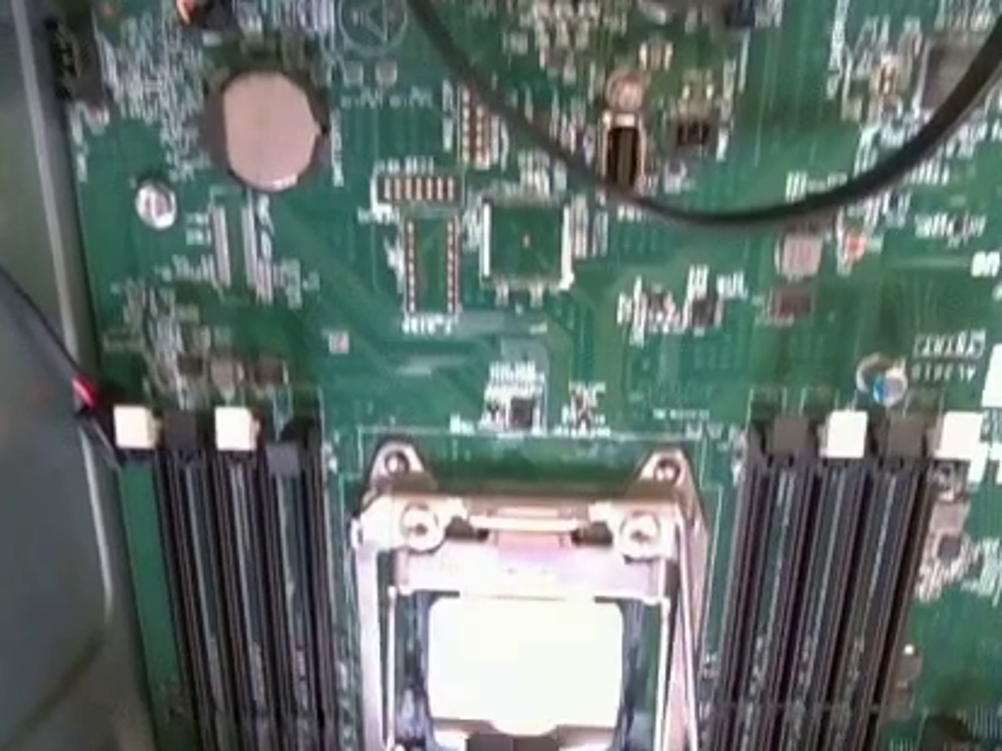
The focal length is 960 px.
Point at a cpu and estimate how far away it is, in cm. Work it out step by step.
Location: (516, 655)
Edge pixels: (429, 662), (620, 670)
Apparent size = √((620 - 429)² + (670 - 662)²) = 191 px
Real size ≈ 4.2 cm
Distance = focal length × real size / apparent size = 960 × 4.2 / 191 = 21.1 cm
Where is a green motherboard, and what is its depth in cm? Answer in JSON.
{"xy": [635, 318], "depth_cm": 18.7}
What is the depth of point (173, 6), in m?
0.173
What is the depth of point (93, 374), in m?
0.200
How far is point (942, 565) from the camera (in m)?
0.201
